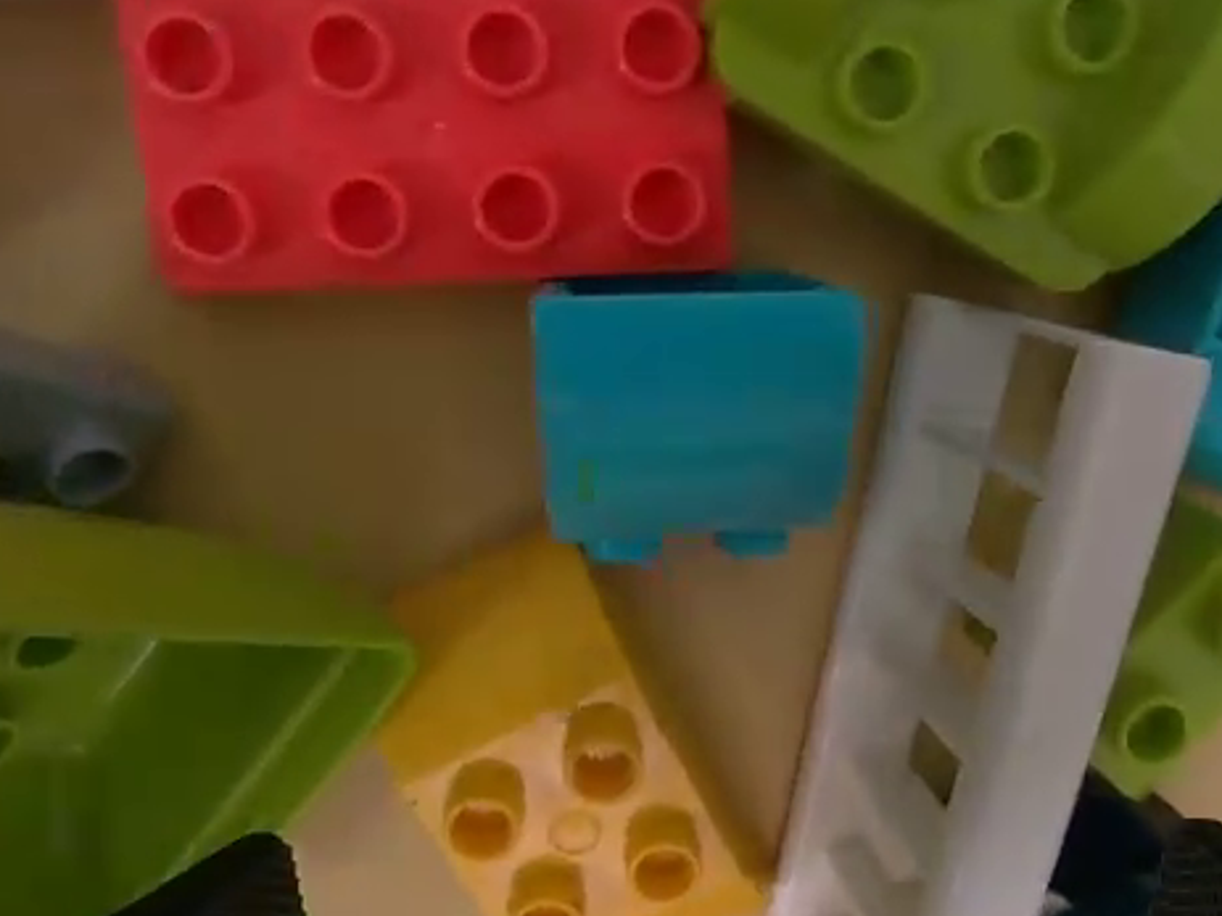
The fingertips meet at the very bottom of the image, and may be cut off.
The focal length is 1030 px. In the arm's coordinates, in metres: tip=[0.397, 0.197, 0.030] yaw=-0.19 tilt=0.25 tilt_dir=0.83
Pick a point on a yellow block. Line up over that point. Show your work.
Yellow block: pixel (574, 811)
Where the gripper would land: (685, 685)
Offset right in the image ≈ -0.015 m
Offset up in the image ≈ -0.010 m
Image right, in the arm's axes = (cos(yaw), sin(yaw)) = (cos(-0.19), sin(-0.19)) = (0.982, -0.189)
Image up, in the arm's axes = (-sin(yaw), cos(yaw)) = (0.189, 0.982)
Move = offset right * image right + offset up * image up = -0.015 * (0.982, -0.189) + (-0.010) * (0.189, 0.982) = (-0.017, -0.007) m
Goal = tip + move = (0.397, 0.197) + (-0.017, -0.007) = (0.380, 0.190) m
Length of the move = sqrt((-0.017)^2 + (-0.007)^2) = 0.018 m
Already lined up (within 0.02 m)? 0.018 < 0.02, so yes
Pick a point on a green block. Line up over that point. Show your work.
Green block: pixel (1054, 59)
Where the gripper would land: (685, 685)
Offset right in the image ≈ 0.038 m
Offset up in the image ≈ 0.077 m
Image right, in the arm's axes = (cos(yaw), sin(yaw)) = (cos(-0.19), sin(-0.19)) = (0.982, -0.189)
Image up, in the arm's axes = (-sin(yaw), cos(yaw)) = (0.189, 0.982)
Move = offset right * image right + offset up * image up = 0.038 * (0.982, -0.189) + 0.077 * (0.189, 0.982) = (0.052, 0.068) m
Goal = tip + move = (0.397, 0.197) + (0.052, 0.068) = (0.449, 0.265) m
Length of the move = sqrt(0.052^2 + 0.068^2) = 0.086 m
Already lined up (within 0.02 m)? 0.086 >= 0.02, so no
